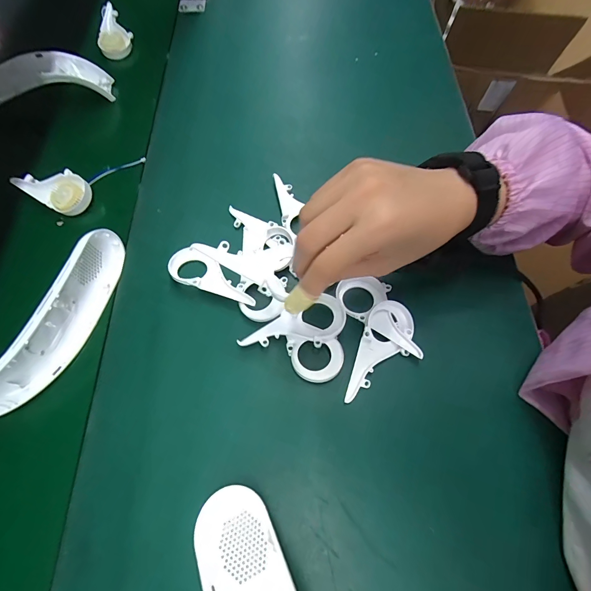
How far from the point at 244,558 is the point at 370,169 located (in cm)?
27.0

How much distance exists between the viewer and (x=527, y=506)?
0.856 ft

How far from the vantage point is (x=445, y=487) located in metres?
0.26

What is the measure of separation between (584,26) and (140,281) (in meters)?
0.79

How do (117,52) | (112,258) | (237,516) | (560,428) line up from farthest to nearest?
(117,52) > (112,258) > (560,428) > (237,516)

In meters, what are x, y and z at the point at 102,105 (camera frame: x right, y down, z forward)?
(-0.260, -0.255, 0.439)

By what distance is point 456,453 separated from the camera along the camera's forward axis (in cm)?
27.5

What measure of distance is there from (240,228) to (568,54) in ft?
2.30

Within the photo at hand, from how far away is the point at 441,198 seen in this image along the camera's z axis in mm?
215

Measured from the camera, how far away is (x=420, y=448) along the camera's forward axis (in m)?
0.27

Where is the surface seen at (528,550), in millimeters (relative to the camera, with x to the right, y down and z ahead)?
(171, 188, 247)

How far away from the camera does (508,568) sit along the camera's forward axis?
0.24m

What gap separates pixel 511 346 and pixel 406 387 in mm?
105

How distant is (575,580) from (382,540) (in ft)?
0.41

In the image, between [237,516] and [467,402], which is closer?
[237,516]

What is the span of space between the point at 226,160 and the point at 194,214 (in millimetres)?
89

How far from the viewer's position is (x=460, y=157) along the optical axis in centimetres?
23.7

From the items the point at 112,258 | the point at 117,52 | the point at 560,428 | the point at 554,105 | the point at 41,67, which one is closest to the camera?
the point at 560,428

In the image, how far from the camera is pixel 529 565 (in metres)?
0.24

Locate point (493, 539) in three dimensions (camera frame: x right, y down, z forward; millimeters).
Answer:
(148, 183, 251)

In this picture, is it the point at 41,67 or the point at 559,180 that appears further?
the point at 41,67

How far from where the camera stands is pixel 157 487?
0.24 metres

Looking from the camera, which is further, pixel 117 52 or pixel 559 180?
pixel 117 52
